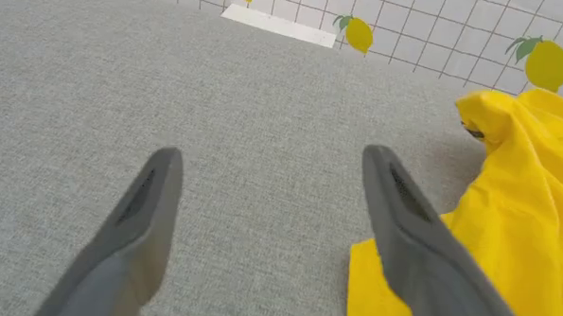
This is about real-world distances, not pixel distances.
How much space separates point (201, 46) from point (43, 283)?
0.682ft

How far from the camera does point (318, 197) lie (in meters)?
0.238

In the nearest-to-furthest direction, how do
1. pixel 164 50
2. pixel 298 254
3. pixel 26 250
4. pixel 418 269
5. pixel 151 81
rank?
pixel 418 269
pixel 26 250
pixel 298 254
pixel 151 81
pixel 164 50

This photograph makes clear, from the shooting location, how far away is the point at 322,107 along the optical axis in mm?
301

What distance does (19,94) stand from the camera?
9.99 inches

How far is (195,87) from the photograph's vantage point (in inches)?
11.39

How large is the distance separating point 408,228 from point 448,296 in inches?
0.56

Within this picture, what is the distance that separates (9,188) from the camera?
20.3 centimetres

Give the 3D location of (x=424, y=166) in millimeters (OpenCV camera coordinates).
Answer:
(82, 4, 275)

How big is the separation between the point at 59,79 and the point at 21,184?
8.8 cm

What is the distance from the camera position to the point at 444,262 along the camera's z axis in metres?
0.077

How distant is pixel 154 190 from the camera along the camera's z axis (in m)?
0.094

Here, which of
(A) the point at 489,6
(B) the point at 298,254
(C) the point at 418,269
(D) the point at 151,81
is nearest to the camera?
(C) the point at 418,269

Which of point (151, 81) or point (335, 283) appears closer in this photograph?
point (335, 283)

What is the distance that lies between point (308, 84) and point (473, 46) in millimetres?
633

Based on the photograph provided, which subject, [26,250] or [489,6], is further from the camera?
[489,6]

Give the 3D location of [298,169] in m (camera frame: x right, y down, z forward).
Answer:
(0.009, 0.006, 0.250)

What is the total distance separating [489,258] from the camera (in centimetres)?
19.4

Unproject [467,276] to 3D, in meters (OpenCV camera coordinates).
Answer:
(0.029, 0.018, 0.075)

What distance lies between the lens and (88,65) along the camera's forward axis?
0.937 ft

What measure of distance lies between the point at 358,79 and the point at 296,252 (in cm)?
17.0

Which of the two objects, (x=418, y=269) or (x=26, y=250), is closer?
(x=418, y=269)

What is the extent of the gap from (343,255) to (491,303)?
5.73 inches
